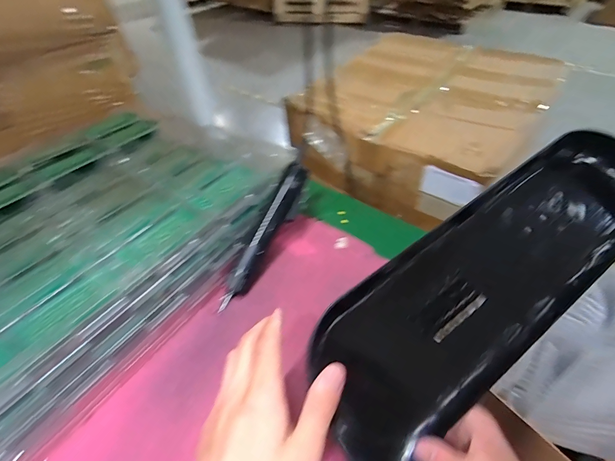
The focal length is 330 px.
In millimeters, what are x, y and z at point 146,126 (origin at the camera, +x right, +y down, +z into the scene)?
(-301, -195, 614)

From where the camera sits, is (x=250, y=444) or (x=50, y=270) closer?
(x=250, y=444)

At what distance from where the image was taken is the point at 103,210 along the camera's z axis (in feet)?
1.531

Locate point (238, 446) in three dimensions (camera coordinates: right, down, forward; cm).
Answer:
(-4.2, 13.0, 19.8)

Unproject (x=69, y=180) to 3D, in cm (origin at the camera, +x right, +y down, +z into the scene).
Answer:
(-37.5, -7.9, 51.8)

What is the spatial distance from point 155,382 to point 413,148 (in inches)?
23.24

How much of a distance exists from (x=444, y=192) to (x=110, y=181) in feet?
1.941

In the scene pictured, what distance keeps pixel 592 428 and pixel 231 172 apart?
2.191 feet

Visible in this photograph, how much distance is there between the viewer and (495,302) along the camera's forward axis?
0.454 meters

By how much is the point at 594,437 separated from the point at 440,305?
15.36 inches

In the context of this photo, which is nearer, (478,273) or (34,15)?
(478,273)

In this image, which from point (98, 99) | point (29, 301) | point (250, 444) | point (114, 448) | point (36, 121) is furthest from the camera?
point (98, 99)

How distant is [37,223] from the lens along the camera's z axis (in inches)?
18.18

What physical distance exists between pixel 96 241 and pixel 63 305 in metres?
0.097

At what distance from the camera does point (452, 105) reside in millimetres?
767

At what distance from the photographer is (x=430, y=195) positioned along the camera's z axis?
0.672m

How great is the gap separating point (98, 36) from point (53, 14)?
0.102 meters

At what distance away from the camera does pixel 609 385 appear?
56.1cm

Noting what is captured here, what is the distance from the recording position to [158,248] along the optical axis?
40.8 centimetres

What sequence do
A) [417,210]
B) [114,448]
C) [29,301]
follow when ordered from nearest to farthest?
[114,448], [29,301], [417,210]

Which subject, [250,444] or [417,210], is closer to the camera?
[250,444]

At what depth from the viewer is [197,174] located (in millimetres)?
493

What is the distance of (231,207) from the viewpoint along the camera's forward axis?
448 mm
